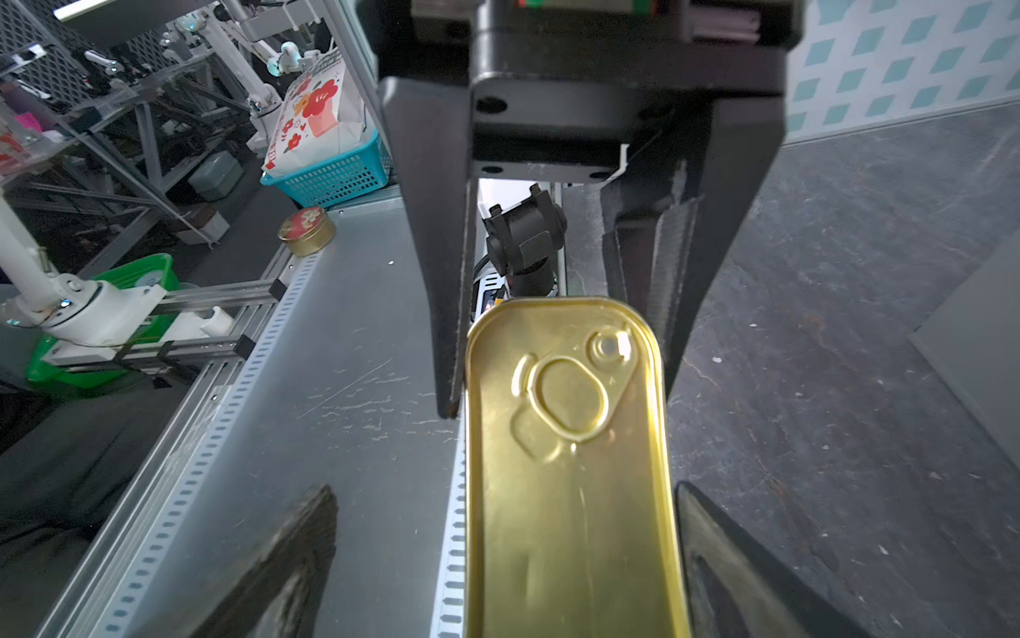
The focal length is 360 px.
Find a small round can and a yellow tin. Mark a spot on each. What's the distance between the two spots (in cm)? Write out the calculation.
Small round can: pixel (306, 233), depth: about 67.9 cm
Yellow tin: pixel (571, 523), depth: about 8.9 cm
Difference across the image: about 42.6 cm
Depth difference = 67.9 - 8.9 = 59.0 cm
Distance = sqrt(difference across the image^2 + depth difference^2) = sqrt(42.6^2 + 59.0^2) = 72.8 cm
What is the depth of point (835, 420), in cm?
32.1
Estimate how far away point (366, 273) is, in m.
0.62
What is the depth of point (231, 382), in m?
0.55
